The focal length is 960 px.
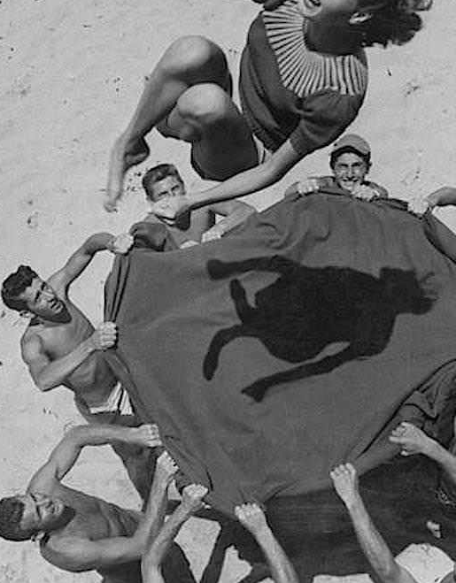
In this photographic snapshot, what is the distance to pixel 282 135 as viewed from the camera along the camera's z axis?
3.88m

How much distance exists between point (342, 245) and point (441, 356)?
1.94 ft

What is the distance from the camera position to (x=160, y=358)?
369cm

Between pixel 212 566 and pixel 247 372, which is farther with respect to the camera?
pixel 212 566

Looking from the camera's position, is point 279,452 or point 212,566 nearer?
point 279,452

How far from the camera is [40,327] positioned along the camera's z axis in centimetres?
406

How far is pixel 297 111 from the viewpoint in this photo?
357 cm

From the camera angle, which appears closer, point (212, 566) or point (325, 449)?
point (325, 449)

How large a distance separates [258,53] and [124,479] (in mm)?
2042

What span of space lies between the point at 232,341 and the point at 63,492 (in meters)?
0.91

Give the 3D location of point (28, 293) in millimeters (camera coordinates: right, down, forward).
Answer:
(-795, 8, 3855)

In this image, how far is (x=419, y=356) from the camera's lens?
3.59 meters

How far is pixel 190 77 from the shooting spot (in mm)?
4009

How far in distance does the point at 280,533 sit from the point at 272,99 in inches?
74.9

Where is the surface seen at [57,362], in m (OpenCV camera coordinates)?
(-0.69, 0.29, 3.93)

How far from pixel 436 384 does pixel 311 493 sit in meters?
0.62

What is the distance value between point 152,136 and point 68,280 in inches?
52.0

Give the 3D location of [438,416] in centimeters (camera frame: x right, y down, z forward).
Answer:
(80, 47, 358)

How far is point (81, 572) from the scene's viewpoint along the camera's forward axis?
4.20 m

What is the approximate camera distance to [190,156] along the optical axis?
509 centimetres

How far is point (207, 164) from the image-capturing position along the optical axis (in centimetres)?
449
